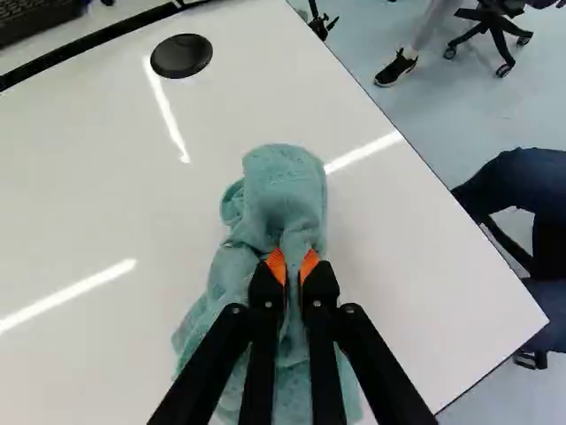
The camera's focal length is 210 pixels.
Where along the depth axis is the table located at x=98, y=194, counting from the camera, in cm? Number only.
23.6
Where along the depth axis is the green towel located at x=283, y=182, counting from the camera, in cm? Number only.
15.1
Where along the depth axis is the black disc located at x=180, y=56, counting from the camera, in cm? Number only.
29.6
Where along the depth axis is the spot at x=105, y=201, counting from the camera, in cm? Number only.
23.4
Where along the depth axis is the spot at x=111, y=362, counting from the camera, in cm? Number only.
18.4
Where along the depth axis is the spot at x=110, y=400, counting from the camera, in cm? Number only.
17.3
